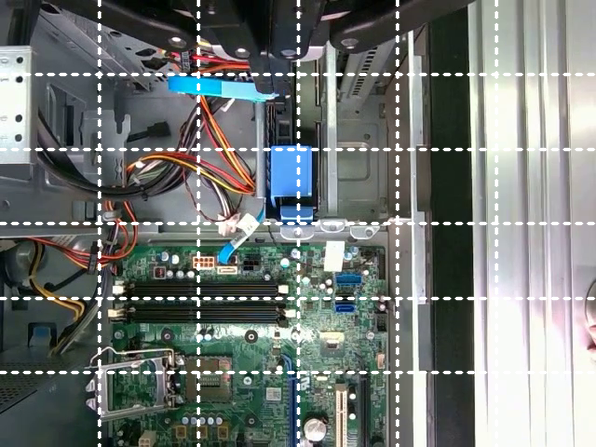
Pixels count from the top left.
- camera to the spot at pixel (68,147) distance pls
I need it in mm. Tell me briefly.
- Maybe 334 mm.
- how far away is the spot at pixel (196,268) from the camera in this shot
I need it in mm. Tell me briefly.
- Depth: 321 mm.
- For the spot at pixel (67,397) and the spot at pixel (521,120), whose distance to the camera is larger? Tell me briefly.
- The spot at pixel (521,120) is the more distant one.
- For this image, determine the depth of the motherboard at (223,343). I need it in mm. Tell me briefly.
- Around 328 mm.
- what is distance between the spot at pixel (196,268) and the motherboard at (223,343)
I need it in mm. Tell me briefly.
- Straight line: 71 mm.
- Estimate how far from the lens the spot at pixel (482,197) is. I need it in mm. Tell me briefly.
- Approximately 348 mm.
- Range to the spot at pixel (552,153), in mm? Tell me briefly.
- 348 mm, roughly.
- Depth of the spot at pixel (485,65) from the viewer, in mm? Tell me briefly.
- It's 351 mm away.
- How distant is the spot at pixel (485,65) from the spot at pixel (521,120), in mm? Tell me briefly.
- About 63 mm, straight-line.
